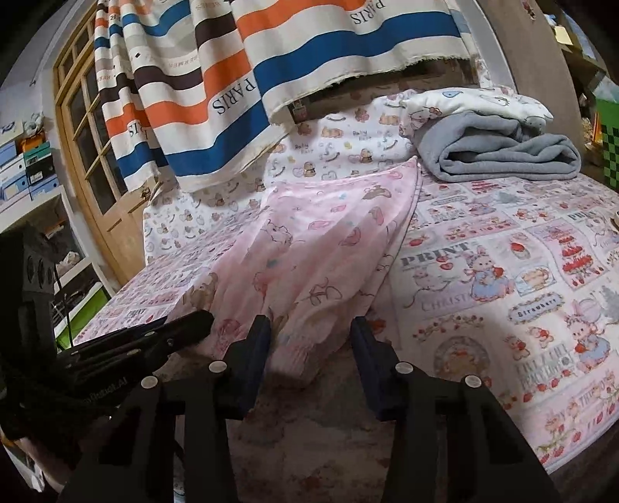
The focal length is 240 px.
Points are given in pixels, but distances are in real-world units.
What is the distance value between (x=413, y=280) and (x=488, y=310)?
0.169ft

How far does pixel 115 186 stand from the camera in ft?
2.719

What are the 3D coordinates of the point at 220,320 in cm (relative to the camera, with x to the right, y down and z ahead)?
(-6.0, 4.0, 14.8)

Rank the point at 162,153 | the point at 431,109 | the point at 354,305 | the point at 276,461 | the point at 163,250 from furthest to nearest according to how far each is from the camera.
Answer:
the point at 163,250, the point at 162,153, the point at 431,109, the point at 354,305, the point at 276,461

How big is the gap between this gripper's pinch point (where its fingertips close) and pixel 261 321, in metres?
0.032

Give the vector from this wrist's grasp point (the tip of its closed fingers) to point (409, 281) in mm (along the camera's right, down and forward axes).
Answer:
(61, -24, 9)

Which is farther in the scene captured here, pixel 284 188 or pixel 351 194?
pixel 284 188

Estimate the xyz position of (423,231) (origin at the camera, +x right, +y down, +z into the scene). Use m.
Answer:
(0.096, -0.024, 0.183)

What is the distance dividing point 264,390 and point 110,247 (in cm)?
148.5

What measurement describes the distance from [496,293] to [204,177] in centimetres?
54.3

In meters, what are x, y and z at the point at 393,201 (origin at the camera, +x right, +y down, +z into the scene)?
(0.086, -0.061, 0.230)

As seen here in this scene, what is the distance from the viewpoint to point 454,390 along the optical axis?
61 millimetres

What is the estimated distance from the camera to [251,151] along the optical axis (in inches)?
19.04

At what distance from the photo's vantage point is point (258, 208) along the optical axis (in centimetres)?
51.7

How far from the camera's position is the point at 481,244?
5.39 inches

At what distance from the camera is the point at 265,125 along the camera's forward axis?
0.464m

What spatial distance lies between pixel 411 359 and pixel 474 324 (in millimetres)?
39

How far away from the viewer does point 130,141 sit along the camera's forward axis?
17.84 inches

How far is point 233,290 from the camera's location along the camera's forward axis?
0.156 meters

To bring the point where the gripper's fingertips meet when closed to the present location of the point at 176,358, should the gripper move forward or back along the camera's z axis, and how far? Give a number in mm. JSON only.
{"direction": "forward", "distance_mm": 27}

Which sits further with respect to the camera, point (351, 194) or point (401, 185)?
point (351, 194)

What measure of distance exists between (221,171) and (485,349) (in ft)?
1.732

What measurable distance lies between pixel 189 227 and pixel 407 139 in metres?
0.635

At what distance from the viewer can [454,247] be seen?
147 mm

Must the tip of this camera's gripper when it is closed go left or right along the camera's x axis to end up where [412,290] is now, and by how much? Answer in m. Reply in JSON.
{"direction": "right", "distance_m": 0.060}

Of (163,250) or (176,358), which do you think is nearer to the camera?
(176,358)

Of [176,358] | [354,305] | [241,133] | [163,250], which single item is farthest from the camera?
[163,250]
